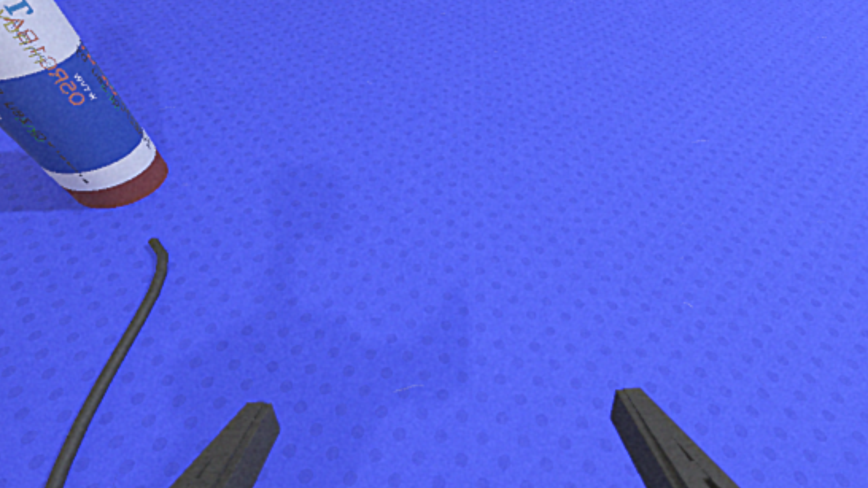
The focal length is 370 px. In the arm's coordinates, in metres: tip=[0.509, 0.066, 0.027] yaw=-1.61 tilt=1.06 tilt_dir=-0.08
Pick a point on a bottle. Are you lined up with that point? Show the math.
Bottle: pixel (32, 65)
Going straight down, the gripper lands at: (436, 463)
Gap right in the picture ~ -0.185 m
Gap up in the picture ~ 0.158 m
Picture right, in the arm's axes = (cos(yaw), sin(yaw)) = (cos(-1.61), sin(-1.61)) = (-0.039, -0.999)
Picture up, in the arm's axes = (-sin(yaw), cos(yaw)) = (0.999, -0.039)
Move = gap right * picture right + gap up * picture up = -0.185 * (-0.039, -0.999) + 0.158 * (0.999, -0.039) = (0.165, 0.179) m
New position = tip + move = (0.509, 0.066) + (0.165, 0.179) = (0.674, 0.245) m
Distance to move = sqrt(0.165**2 + 0.179**2) = 0.243 m
Lined up (within 0.02 m)? 0.243 >= 0.02, so no
